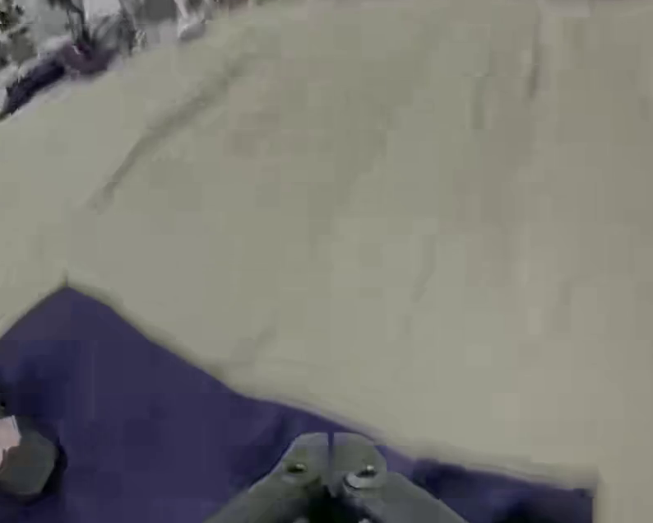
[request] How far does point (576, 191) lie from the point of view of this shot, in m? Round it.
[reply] It's 0.33 m away.
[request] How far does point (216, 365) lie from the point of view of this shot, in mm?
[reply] Point (216, 365) sits about 274 mm away.
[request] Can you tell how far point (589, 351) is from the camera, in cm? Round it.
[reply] I'd say 23 cm.
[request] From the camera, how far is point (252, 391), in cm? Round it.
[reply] I'd estimate 26 cm.
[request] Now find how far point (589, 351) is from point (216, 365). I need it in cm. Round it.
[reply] They're about 22 cm apart.
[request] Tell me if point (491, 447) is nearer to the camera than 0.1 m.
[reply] no
